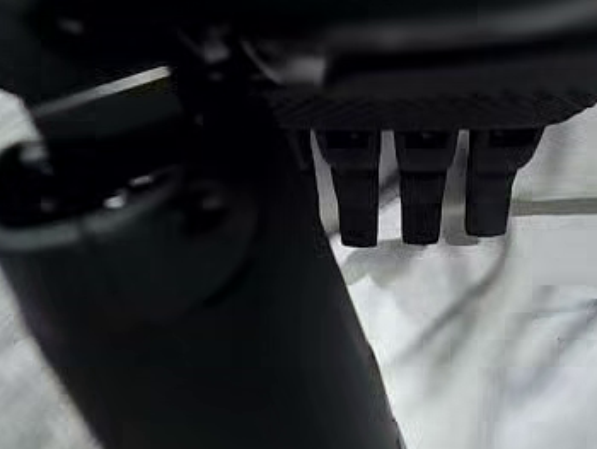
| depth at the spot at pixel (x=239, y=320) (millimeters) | 58 |
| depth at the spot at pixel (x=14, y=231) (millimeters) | 50 |
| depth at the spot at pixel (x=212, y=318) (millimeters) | 57 |
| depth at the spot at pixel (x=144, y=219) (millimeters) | 49 |
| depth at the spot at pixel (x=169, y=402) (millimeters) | 81 |
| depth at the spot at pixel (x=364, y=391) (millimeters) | 75 |
